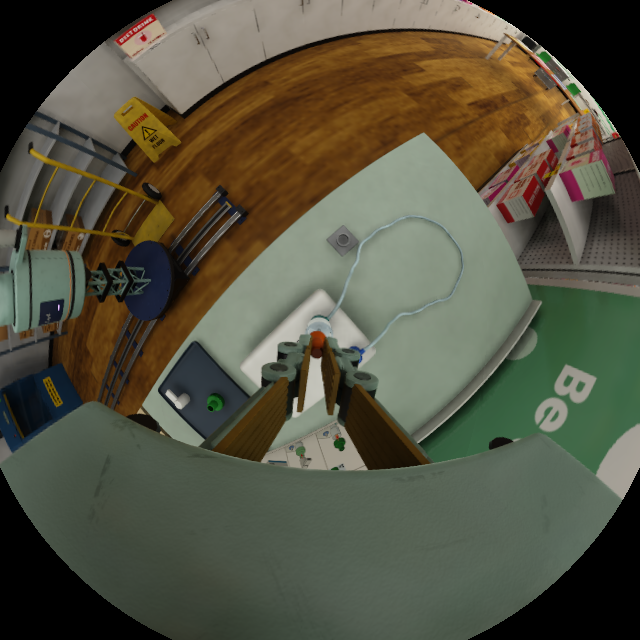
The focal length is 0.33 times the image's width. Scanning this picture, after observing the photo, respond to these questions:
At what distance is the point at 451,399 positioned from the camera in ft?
1.608

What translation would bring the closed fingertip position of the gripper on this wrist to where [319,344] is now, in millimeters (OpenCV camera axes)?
(2, -10, 21)

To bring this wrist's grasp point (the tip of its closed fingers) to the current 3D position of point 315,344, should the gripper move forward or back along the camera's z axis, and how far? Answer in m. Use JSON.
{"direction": "forward", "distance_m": 0.020}

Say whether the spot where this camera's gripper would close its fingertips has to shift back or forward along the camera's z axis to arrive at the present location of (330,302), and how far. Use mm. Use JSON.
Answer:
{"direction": "forward", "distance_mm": 161}

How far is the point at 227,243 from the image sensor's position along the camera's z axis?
1.179m

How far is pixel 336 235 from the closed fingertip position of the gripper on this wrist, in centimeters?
30.7

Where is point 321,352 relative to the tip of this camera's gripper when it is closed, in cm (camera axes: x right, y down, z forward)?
(0.4, -0.4, 1.1)

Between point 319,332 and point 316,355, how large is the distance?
0.049 metres

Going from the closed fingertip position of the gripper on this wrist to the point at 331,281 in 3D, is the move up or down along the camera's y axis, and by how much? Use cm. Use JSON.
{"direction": "up", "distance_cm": 11.6}

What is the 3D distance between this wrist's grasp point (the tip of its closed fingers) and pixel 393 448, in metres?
0.132

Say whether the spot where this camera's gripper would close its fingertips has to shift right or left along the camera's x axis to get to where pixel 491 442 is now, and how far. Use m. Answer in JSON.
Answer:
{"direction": "right", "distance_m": 0.048}

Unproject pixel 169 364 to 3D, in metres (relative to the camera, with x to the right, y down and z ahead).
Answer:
(-0.410, 0.121, 0.469)

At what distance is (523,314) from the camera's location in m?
0.451

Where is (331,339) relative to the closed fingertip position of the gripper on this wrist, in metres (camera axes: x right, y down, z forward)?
(0.014, -0.017, 0.008)

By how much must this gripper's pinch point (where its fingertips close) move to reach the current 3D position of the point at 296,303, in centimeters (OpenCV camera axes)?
(-4.7, -7.0, 24.8)

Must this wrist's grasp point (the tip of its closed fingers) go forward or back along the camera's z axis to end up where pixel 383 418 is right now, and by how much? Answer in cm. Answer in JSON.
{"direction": "back", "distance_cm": 11.6}

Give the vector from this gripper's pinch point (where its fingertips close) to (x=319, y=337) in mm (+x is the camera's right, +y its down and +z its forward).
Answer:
(2, -15, 50)

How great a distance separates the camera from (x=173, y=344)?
1.288 meters
